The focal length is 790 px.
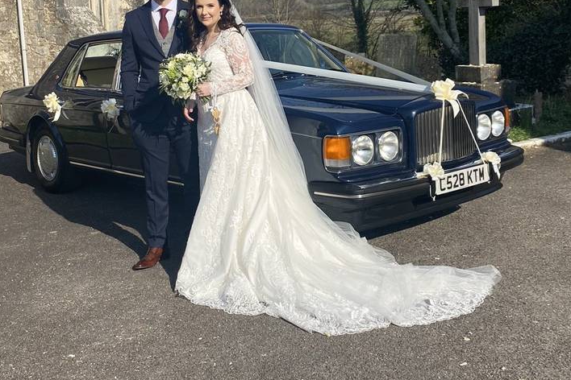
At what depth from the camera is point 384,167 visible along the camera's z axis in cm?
581

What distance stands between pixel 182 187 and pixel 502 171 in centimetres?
268

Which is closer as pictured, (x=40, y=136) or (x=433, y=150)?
(x=433, y=150)

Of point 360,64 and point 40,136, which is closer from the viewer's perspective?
point 40,136

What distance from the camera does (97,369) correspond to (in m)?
4.33

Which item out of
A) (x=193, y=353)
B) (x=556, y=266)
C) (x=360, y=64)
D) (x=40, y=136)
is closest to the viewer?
(x=193, y=353)

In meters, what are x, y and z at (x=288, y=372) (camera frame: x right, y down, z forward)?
(0.01, 0.96, 4.17)

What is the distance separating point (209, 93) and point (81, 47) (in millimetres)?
3177

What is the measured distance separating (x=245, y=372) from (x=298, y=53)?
404 cm

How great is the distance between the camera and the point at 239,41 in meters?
5.71

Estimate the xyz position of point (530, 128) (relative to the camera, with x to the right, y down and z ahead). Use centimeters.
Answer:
(364, -92, 1174)

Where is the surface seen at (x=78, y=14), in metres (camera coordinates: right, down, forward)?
(-4.29, -3.63, 16.27)

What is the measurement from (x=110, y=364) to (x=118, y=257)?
214 centimetres

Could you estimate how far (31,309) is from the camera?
5.32 meters

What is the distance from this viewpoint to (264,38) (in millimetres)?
7431

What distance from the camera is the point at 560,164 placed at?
9.43m

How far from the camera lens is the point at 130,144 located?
730 cm

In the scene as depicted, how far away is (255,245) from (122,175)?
2564 millimetres

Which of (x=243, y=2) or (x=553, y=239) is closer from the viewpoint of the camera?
(x=553, y=239)

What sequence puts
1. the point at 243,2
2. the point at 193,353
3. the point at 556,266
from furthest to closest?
1. the point at 243,2
2. the point at 556,266
3. the point at 193,353

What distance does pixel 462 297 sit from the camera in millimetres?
4997

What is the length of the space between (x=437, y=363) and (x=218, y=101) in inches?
100

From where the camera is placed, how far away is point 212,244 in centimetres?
556
